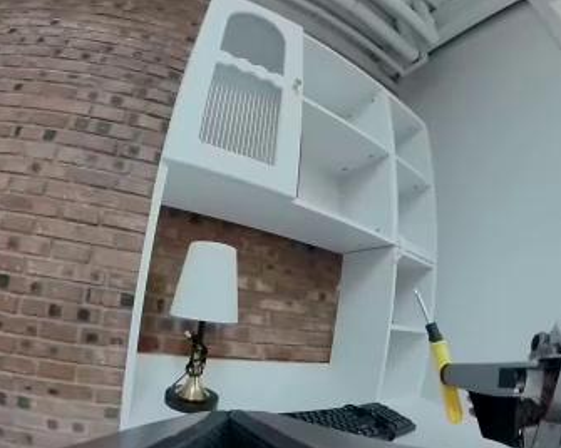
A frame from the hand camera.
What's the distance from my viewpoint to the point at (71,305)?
0.523 m
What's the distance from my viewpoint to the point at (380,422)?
0.454 m
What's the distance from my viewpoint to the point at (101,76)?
0.730 m
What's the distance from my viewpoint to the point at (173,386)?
0.472 m
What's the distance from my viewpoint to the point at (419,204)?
1.062 m
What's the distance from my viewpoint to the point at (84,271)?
0.569 m
